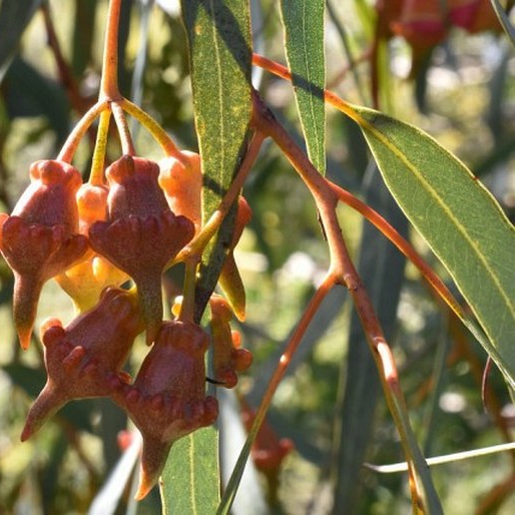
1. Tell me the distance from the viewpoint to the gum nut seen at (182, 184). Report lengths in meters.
0.433 meters
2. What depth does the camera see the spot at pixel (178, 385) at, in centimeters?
40.3 centimeters
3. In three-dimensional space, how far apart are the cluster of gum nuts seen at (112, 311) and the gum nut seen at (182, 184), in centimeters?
3.7 centimeters
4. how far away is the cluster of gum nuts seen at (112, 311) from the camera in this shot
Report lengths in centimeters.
41.3 centimeters
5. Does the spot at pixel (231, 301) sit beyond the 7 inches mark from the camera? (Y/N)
Y
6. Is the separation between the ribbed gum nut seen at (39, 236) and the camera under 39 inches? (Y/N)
Y
